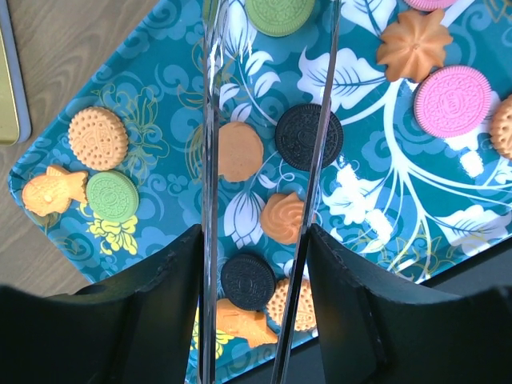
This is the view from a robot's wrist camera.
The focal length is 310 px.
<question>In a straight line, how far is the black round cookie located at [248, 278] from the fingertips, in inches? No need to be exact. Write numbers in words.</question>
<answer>Four inches</answer>
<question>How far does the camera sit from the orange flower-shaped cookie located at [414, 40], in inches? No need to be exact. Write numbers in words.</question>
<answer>Seven inches</answer>
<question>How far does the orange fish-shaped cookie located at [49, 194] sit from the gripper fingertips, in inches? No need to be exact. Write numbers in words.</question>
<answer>Eight inches</answer>
